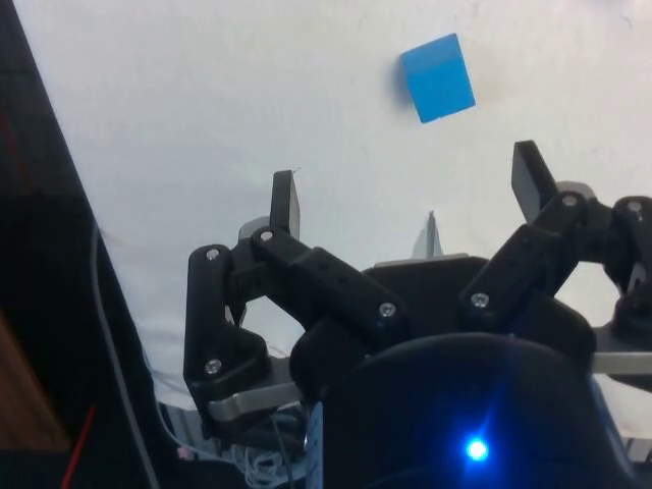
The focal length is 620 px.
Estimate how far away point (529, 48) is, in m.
0.56
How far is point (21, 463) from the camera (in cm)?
106.6
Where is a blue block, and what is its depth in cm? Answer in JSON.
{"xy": [433, 66], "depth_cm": 52.5}
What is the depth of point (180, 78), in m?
0.59
